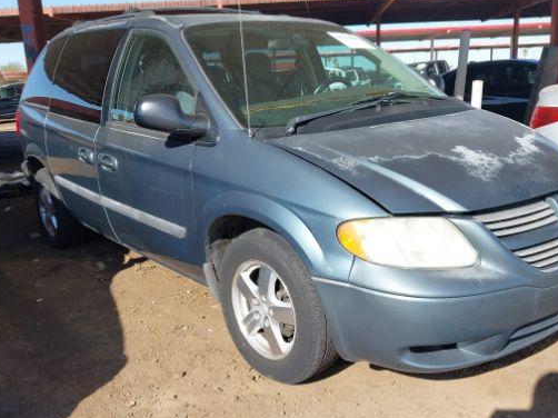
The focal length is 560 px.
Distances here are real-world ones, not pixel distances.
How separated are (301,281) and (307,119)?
2.87 feet

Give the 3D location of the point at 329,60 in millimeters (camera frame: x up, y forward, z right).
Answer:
(978, 3679, 334)

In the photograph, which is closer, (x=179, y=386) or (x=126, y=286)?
(x=179, y=386)

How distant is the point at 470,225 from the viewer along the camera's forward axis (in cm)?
225

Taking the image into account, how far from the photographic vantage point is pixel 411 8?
72.4 feet

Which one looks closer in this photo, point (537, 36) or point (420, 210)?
point (420, 210)

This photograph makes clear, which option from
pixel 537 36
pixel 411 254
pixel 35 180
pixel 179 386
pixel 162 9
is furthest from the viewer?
pixel 537 36

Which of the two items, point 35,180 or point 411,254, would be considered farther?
point 35,180

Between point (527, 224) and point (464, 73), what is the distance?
10.9ft

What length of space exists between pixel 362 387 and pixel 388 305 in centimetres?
76

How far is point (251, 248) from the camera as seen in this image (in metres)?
2.68

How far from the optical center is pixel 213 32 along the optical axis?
334cm

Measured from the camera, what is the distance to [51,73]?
185 inches

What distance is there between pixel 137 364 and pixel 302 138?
5.07 feet

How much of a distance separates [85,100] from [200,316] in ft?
5.64

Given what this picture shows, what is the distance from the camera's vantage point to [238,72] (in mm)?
3156

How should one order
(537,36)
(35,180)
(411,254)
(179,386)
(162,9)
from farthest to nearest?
1. (537,36)
2. (35,180)
3. (162,9)
4. (179,386)
5. (411,254)

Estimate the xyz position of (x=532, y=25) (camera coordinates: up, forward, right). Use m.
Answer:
(10.62, 31.70, 14.66)

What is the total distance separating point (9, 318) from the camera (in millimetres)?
3818

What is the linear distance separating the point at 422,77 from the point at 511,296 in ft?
6.90

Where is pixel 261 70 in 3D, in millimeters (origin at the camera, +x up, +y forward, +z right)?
(802, 3253, -99)

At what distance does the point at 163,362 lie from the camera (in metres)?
3.13

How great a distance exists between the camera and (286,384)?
2784mm
